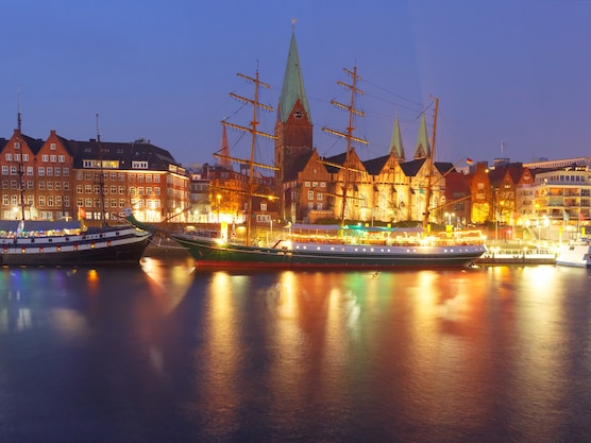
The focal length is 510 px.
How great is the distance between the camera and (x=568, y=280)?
45.3 metres

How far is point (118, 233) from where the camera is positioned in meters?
53.9

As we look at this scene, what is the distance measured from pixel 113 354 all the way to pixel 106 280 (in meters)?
22.0

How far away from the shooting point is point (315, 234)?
54.9 metres

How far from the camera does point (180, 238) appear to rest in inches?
2003

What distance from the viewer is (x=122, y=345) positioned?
74.5ft

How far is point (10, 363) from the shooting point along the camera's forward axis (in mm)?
20195

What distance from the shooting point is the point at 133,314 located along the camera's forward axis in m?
29.1

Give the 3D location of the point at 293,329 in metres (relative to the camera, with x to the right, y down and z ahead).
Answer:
(-0.08, 5.43, 25.53)

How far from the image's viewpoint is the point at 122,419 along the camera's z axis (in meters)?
14.9

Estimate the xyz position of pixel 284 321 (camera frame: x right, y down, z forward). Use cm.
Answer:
(-60, 536, 2738)

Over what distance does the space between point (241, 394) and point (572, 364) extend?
1337 centimetres

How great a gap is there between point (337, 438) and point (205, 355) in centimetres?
898

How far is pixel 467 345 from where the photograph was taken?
22842 millimetres

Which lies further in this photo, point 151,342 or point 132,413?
point 151,342

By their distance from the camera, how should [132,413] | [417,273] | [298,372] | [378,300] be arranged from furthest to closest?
1. [417,273]
2. [378,300]
3. [298,372]
4. [132,413]

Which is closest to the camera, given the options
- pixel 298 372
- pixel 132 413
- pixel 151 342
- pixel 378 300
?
pixel 132 413

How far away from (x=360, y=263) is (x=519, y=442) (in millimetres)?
39564

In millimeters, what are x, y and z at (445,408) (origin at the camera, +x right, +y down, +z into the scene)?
(4635, 5768, 15705)

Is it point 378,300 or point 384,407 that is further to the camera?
point 378,300

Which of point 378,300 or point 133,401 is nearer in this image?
point 133,401

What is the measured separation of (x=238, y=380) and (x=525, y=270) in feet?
146

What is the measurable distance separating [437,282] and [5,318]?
32.1 m
